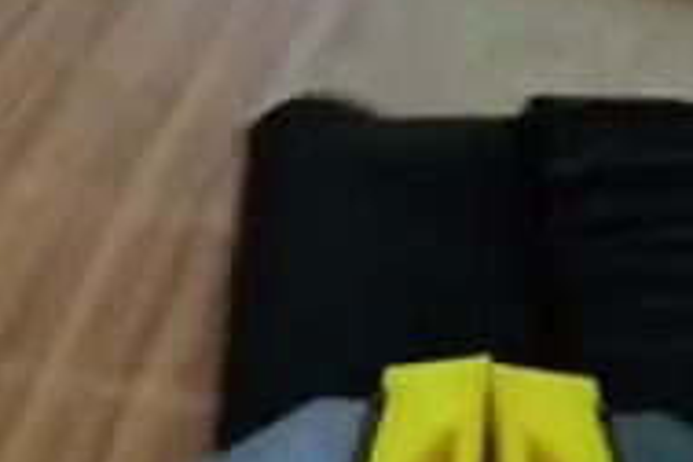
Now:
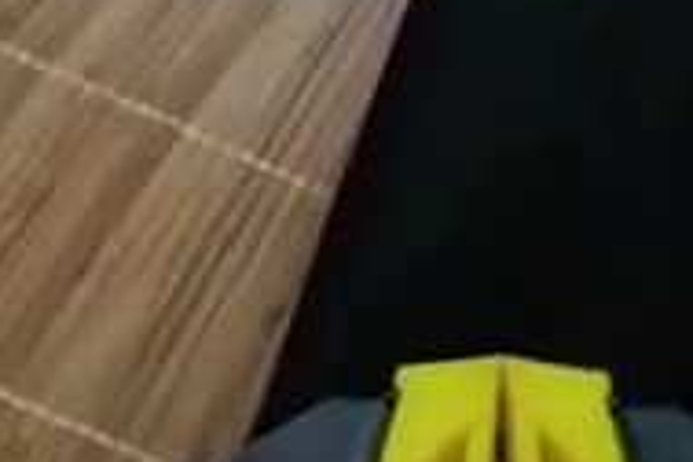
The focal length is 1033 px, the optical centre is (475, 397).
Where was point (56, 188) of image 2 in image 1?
[63, 458]
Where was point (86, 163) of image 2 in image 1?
[79, 434]
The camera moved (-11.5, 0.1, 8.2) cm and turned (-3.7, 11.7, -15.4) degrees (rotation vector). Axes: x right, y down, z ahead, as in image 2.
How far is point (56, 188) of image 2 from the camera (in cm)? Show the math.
Match in image 1: (63, 458)
Lens distortion: too large to triangulate
Depth ≈ 24.4 cm
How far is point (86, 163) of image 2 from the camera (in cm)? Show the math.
Match in image 1: (79, 434)
Lens distortion: too large to triangulate
Depth ≈ 25.0 cm
